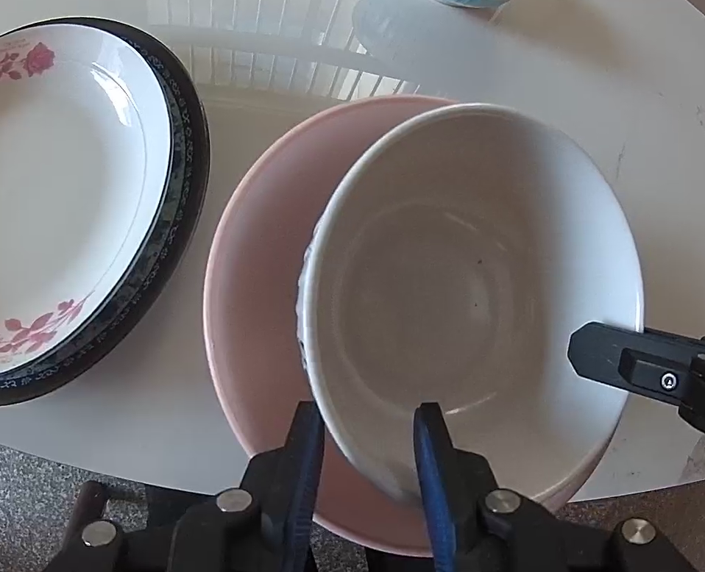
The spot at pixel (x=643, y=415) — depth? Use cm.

24.1

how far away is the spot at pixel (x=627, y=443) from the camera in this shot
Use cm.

23.2

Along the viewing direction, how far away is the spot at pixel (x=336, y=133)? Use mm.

135

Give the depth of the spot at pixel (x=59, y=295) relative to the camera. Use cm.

15.7

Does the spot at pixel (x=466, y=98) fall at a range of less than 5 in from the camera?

nope

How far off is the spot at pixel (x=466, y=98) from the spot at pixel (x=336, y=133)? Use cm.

16.1

